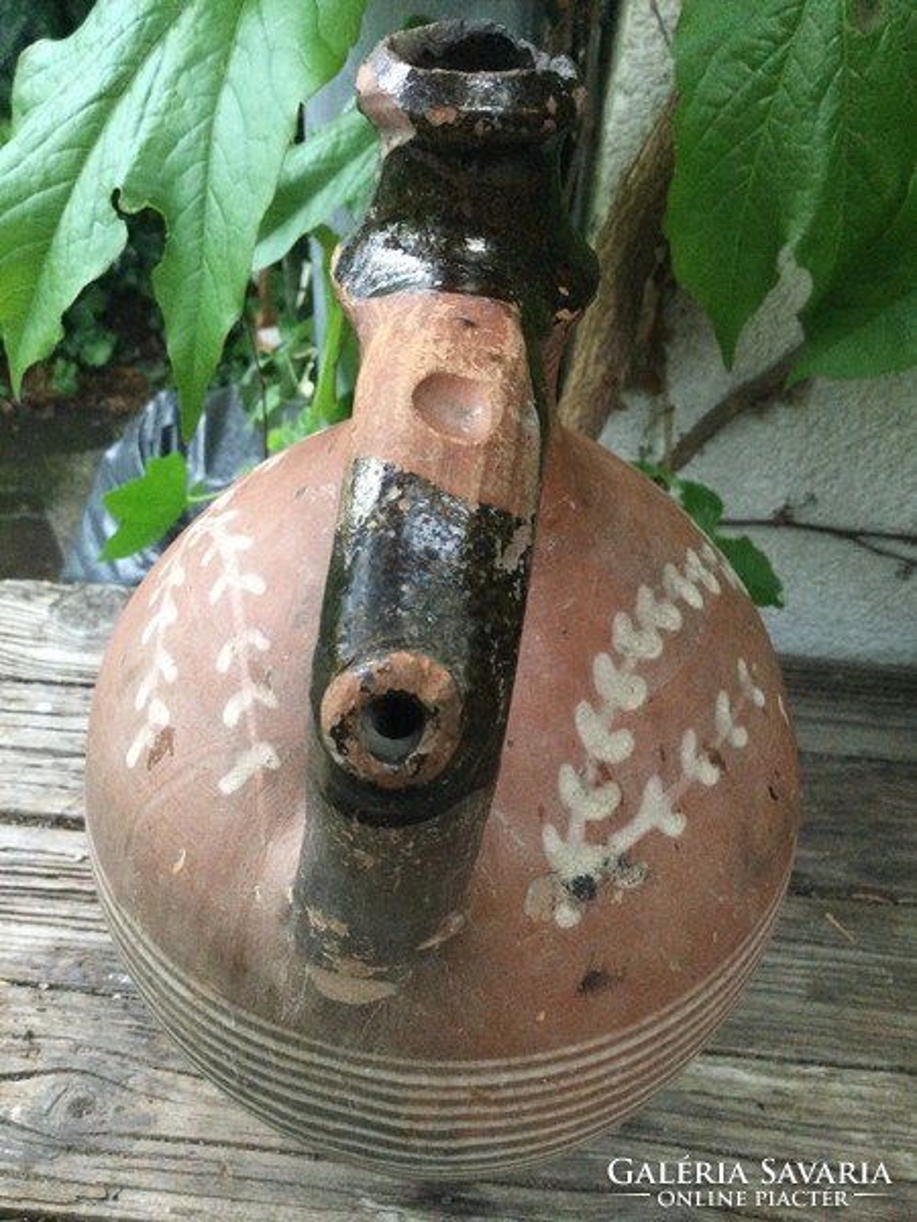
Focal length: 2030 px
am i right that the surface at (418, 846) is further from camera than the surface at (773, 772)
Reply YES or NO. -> NO.
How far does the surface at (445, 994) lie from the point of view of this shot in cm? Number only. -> 61.2
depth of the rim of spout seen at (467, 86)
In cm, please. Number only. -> 54.3
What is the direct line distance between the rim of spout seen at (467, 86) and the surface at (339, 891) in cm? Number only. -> 21.9
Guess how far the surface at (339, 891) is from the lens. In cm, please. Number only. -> 55.0
